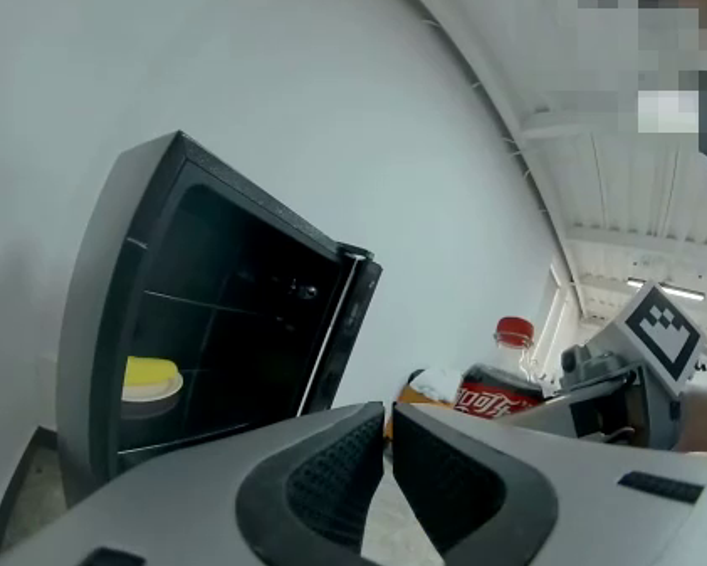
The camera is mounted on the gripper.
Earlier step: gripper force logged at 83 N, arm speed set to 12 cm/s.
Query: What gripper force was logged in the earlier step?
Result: 83 N
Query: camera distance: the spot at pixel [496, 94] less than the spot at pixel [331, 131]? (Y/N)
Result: N.
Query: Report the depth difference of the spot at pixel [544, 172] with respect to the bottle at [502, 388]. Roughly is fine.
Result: 185cm.
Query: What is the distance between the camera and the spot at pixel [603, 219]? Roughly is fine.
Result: 210cm.
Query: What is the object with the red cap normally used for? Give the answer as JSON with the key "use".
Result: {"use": "holding a drink"}
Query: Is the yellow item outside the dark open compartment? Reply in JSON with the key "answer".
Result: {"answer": "no"}
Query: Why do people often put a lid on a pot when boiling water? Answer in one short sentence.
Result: A lid traps heat so the water boils faster.
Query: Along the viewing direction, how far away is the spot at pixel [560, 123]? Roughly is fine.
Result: 136cm.
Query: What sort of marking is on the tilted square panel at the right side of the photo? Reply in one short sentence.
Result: It has a blocky black-and-white pattern, like a printed tracking marker.
